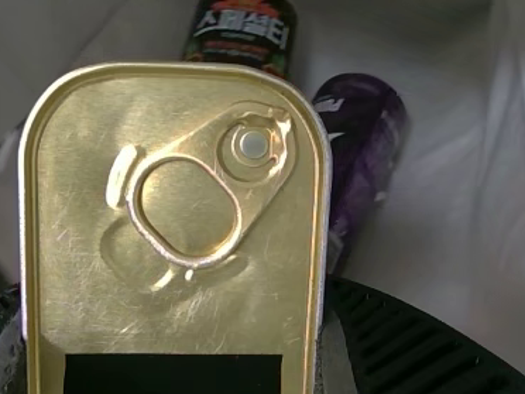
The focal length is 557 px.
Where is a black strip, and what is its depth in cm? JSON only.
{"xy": [175, 379], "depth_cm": 10.0}
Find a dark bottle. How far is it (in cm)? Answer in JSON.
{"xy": [244, 30], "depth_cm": 31.3}
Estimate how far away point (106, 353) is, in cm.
9.9
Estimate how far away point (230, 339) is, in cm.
10.0
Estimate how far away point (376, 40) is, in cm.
39.0
